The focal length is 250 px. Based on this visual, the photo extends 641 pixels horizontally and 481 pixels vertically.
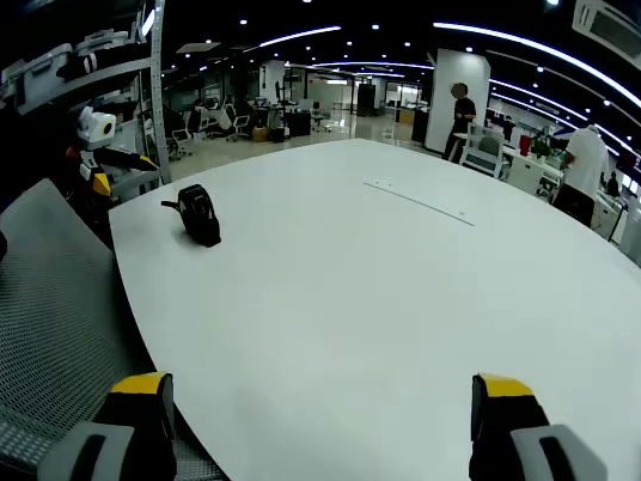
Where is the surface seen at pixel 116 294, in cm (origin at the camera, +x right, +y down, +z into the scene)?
(-31.3, 7.7, 29.1)

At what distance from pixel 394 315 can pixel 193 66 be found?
756.5 cm

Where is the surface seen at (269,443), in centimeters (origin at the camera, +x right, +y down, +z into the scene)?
(-4.0, 16.2, 15.3)

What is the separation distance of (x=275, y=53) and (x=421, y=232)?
288.78 inches

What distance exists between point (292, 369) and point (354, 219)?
32.0 cm

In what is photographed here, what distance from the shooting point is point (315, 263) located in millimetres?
360

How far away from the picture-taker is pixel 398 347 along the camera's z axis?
242mm

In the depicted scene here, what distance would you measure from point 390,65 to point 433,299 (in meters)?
7.100

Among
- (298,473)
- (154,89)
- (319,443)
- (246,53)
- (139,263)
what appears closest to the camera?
(298,473)

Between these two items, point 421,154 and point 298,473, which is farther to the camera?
point 421,154

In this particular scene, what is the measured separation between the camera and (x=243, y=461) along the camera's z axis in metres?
0.136

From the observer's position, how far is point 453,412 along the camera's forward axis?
172 millimetres

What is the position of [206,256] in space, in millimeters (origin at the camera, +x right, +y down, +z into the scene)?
(-176, 23, 363)

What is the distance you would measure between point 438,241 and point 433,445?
0.350m

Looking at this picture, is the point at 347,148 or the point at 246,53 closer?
the point at 347,148

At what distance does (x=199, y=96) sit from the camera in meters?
5.180

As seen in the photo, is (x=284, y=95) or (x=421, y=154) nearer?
(x=421, y=154)

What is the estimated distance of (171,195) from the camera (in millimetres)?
590

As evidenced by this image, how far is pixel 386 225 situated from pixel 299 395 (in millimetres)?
348

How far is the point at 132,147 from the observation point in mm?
1038

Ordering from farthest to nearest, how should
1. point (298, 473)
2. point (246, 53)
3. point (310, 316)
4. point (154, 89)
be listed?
1. point (246, 53)
2. point (154, 89)
3. point (310, 316)
4. point (298, 473)

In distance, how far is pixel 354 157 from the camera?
922 mm

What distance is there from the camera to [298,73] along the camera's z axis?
5.783 m
